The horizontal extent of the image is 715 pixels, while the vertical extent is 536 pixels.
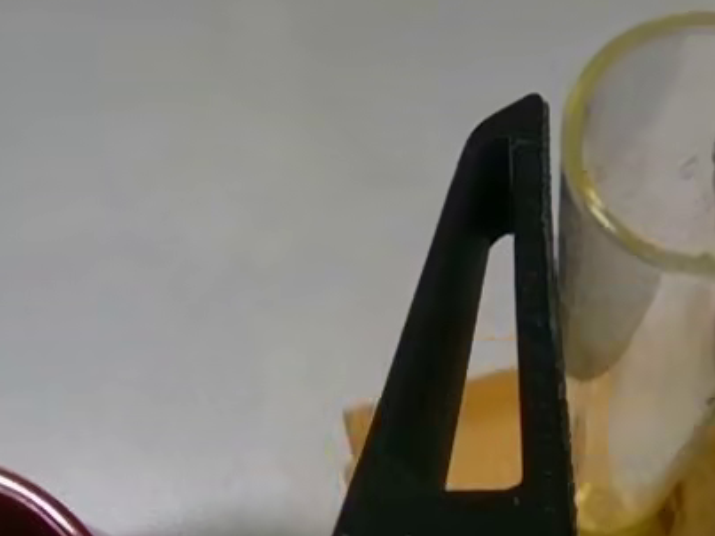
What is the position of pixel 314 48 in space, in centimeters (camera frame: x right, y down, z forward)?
(-1.1, -6.3, 33.2)

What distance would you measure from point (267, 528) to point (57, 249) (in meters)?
0.10

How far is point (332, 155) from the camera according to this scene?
319mm

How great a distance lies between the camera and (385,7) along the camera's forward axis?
33.4 centimetres

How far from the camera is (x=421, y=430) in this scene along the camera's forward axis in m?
0.09

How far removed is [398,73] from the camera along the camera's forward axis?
0.33 metres

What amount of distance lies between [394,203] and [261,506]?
0.09 metres

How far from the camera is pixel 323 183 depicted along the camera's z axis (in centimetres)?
31.6

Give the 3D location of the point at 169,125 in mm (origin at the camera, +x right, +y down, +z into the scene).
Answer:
(-51, -40, 329)

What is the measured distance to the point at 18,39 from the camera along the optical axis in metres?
0.35

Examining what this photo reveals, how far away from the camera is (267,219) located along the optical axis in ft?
1.03

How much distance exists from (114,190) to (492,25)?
0.12m

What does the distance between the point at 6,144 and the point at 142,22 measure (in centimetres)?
5.1

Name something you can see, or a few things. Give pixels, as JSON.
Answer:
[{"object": "clear tube", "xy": [687, 258]}]

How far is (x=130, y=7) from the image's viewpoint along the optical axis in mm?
345
